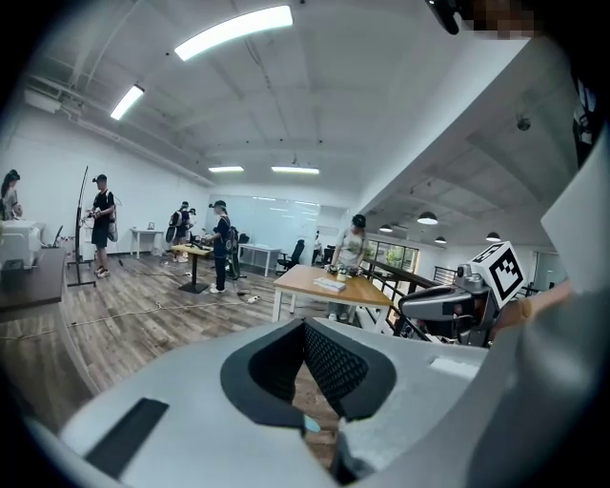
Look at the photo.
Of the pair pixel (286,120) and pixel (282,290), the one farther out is pixel (286,120).
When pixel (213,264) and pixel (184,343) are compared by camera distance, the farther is pixel (213,264).
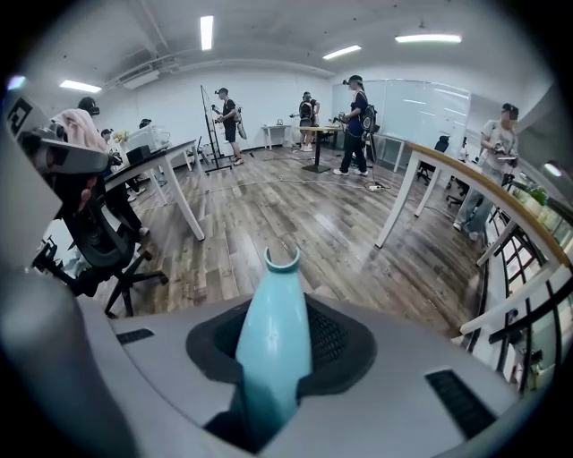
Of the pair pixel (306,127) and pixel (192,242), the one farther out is pixel (306,127).
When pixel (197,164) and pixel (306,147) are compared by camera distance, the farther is pixel (306,147).
